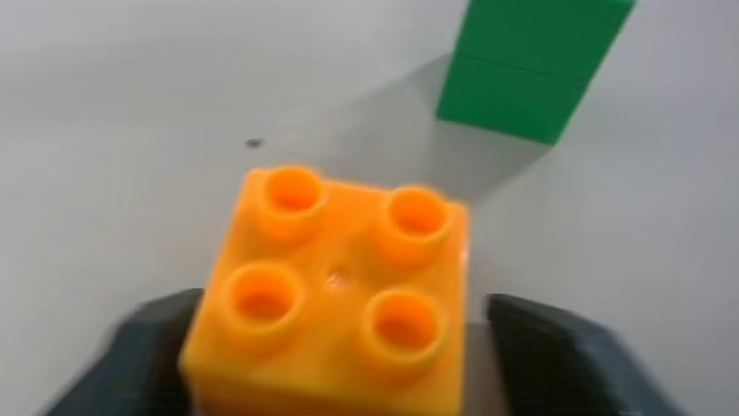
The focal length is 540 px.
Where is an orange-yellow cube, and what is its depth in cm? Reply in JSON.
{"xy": [320, 360], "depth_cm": 6.8}
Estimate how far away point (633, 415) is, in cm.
6.5
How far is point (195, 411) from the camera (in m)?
0.092
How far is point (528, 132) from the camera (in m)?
0.132
